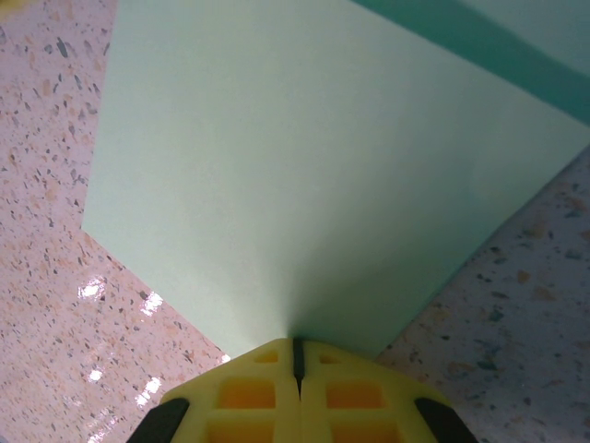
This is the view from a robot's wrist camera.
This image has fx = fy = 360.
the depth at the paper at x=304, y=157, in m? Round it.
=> Approx. 0.07 meters
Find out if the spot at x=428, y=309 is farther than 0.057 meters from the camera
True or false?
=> True
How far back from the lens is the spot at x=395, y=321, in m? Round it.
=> Approx. 0.08 meters
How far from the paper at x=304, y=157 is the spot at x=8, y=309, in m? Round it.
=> Approx. 0.17 meters
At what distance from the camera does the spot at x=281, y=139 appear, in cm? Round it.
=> Approx. 8 centimeters
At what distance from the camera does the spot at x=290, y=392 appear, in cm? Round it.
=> Approx. 6 centimeters
